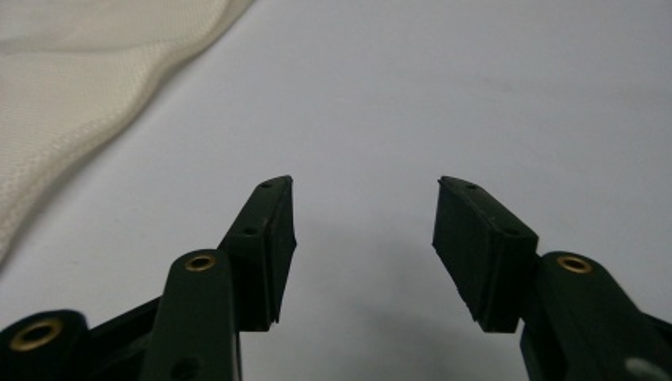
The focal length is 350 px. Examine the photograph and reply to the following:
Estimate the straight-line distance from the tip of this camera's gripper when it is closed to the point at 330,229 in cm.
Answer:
4.9

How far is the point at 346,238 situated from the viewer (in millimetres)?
154

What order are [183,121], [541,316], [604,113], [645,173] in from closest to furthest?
[541,316], [645,173], [604,113], [183,121]

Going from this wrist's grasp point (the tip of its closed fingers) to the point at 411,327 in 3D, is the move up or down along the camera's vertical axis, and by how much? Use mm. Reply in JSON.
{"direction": "down", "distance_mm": 44}

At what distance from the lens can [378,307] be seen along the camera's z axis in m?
0.133

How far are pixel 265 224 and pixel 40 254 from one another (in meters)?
0.165

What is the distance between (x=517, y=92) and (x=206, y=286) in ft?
0.668

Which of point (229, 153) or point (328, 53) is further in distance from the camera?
point (328, 53)

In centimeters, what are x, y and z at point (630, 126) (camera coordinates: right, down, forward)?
(14.9, -3.2, 17.3)

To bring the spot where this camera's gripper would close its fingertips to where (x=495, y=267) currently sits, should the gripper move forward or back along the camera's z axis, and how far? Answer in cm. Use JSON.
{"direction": "back", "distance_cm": 3.9}

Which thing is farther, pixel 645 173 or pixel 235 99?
pixel 235 99

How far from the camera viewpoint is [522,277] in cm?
7.2

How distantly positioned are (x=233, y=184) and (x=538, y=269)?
151mm

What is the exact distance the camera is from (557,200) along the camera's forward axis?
15.2cm

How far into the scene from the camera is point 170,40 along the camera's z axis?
0.905 ft

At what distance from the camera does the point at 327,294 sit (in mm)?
139

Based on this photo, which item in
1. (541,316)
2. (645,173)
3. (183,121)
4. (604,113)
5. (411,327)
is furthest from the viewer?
(183,121)

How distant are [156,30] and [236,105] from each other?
0.165 metres

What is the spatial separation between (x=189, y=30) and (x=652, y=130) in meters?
0.335

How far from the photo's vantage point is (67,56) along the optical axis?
0.887 feet

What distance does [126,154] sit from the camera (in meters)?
0.211

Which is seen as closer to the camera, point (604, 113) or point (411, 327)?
point (411, 327)

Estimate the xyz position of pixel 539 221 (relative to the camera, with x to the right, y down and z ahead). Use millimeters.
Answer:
(87, 13, 147)

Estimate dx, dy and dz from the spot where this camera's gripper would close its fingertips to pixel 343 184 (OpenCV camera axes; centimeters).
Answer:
(-0.5, -0.9, 6.2)

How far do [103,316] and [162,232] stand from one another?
0.142 feet

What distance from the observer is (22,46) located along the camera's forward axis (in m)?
0.340

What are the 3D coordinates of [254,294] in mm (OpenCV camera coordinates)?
(-17, 22, 73)
